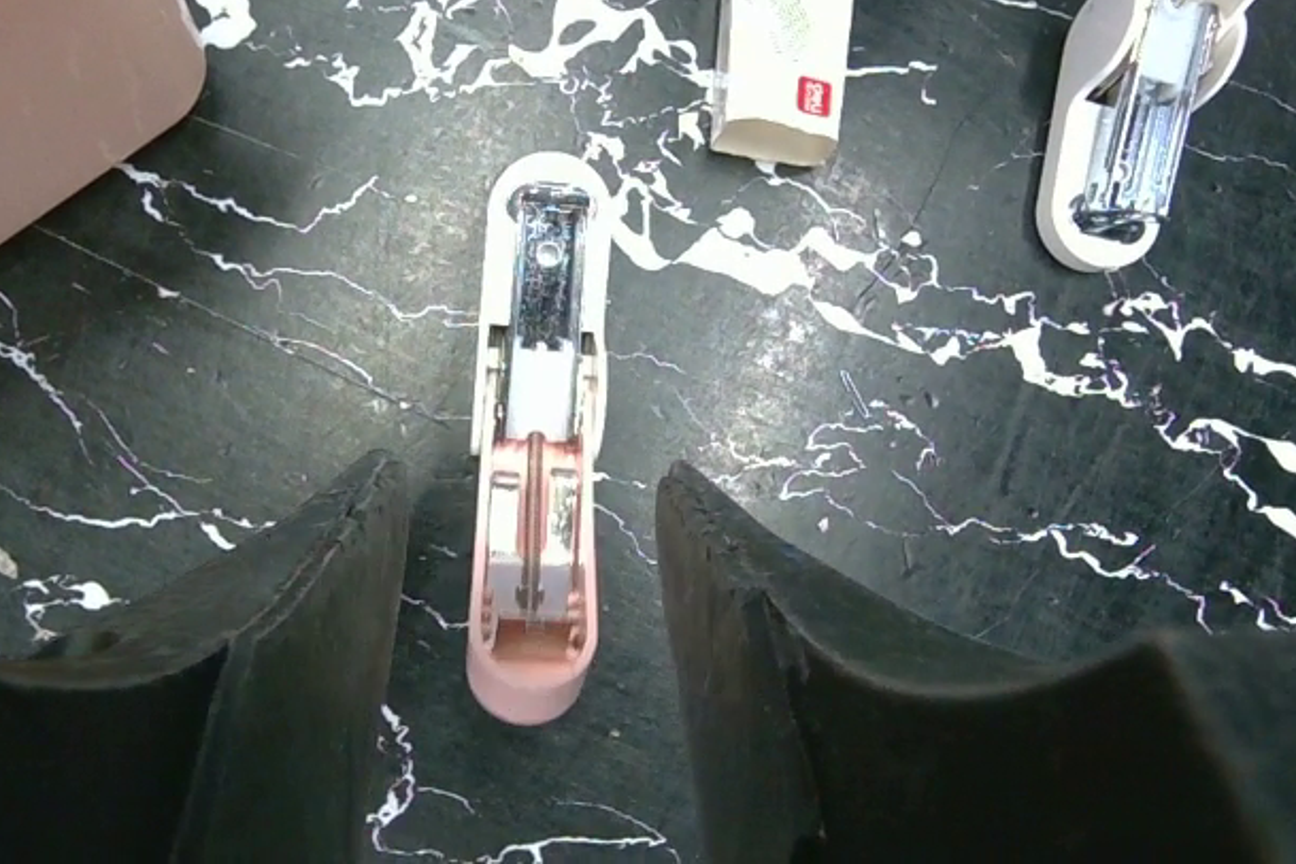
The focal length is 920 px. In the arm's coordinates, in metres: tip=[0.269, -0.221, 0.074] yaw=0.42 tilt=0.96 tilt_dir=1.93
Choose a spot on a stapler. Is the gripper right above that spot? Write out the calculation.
Stapler: pixel (1158, 35)
Going straight down, the gripper lands at: (517, 466)
Error right in the image ≈ 0.147 m
Error up in the image ≈ 0.096 m
Image right, in the arm's axes = (cos(yaw), sin(yaw)) = (cos(0.42), sin(0.42)) = (0.913, 0.408)
Image up, in the arm's axes = (-sin(yaw), cos(yaw)) = (-0.408, 0.913)
Move = error right × image right + error up × image up = 0.147 × (0.913, 0.408) + 0.096 × (-0.408, 0.913) = (0.095, 0.148) m
Goal = tip + move = (0.269, -0.221) + (0.095, 0.148) = (0.364, -0.073) m
Length of the move = √(0.095² + 0.148²) = 0.176 m
Lined up (within 0.02 m)? 0.176 ≥ 0.02, so no
